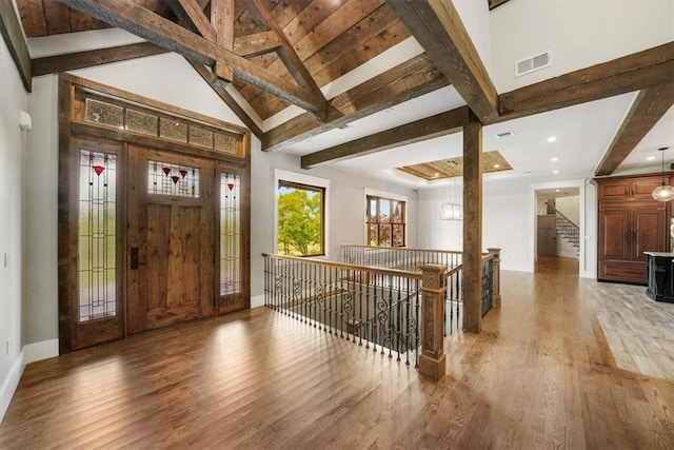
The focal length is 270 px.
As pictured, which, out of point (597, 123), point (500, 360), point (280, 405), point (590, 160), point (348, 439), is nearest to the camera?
point (348, 439)

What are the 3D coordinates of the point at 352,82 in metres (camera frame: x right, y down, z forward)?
(0.19, -1.75, 3.33)

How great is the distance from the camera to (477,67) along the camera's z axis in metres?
2.47

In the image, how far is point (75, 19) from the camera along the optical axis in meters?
2.88

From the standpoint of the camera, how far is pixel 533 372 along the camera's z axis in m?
2.58

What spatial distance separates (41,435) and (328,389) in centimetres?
195

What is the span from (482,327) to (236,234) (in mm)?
3965

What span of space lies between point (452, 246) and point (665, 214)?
480 cm

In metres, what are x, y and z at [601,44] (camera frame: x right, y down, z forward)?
(2.53, -1.72, 2.58)

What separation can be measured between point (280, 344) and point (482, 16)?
166 inches

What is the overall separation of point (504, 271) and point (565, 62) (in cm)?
681

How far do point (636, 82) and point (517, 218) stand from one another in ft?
21.0

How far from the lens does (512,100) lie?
9.95ft

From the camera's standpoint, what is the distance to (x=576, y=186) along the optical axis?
24.3ft

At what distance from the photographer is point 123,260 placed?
133 inches

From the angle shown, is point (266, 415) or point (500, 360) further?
point (500, 360)

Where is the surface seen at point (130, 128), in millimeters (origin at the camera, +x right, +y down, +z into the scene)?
(-2601, -1218, 3406)

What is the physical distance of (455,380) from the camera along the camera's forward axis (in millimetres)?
2449

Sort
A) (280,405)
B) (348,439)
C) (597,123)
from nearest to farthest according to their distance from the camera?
(348,439), (280,405), (597,123)

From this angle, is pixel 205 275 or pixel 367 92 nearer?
pixel 367 92

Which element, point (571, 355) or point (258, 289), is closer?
point (571, 355)

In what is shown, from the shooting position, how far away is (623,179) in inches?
251

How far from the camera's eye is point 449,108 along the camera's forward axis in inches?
140
